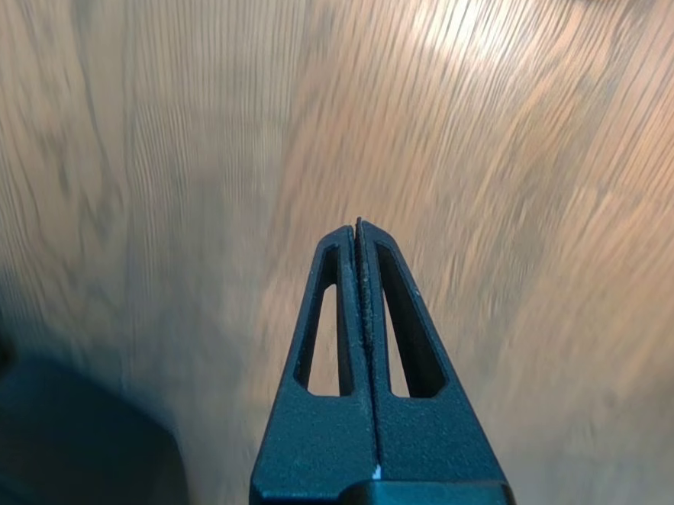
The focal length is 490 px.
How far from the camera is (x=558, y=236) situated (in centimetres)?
45.8

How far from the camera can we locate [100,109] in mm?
392

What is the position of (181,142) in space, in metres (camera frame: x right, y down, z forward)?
(-0.132, -0.093, 0.407)

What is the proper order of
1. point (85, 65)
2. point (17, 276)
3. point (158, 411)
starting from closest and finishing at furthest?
point (85, 65), point (17, 276), point (158, 411)

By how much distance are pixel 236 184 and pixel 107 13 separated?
6.37 inches

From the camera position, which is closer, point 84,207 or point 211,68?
point 211,68

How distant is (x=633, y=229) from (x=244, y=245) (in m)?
0.356

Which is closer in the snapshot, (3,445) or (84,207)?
(3,445)

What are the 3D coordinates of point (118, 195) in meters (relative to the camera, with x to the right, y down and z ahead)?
(-0.194, -0.051, 0.425)

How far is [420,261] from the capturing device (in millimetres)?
464

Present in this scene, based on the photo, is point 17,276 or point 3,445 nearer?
point 3,445

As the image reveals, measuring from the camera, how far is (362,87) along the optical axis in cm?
39.3

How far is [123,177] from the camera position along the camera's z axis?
41.7 centimetres

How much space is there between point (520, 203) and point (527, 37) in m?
0.136

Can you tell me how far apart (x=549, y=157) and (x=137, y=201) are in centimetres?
36.0

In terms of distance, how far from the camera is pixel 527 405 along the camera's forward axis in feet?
1.795

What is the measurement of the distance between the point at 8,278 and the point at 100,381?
0.143 m

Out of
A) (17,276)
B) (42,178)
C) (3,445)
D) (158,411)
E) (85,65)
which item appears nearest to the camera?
(3,445)

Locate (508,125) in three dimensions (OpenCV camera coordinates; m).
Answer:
(0.141, -0.105, 0.412)

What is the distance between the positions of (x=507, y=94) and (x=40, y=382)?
0.498 metres

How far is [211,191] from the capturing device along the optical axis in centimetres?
42.6

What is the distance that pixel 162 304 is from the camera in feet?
1.558

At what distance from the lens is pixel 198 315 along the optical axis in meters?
0.481
